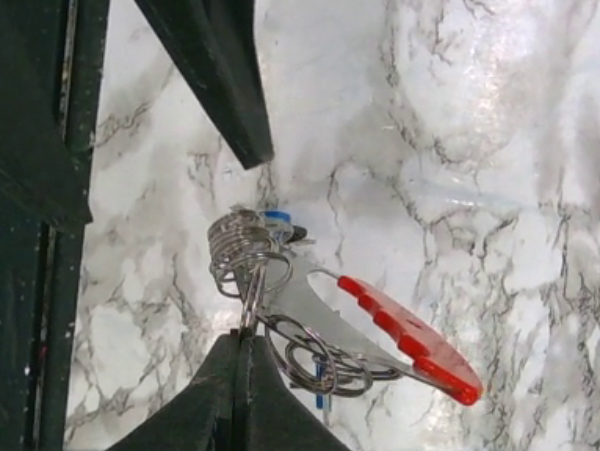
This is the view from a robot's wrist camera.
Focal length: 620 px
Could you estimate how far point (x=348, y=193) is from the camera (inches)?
Close to 13.6 in.
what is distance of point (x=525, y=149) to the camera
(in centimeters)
That's 33.1 cm.
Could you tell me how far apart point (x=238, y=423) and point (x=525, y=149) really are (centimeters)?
approx 28.0 cm
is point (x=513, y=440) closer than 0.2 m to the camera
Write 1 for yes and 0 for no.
0
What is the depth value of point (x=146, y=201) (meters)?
Somewhere near 0.366 m.
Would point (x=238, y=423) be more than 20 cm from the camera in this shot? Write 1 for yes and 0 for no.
0
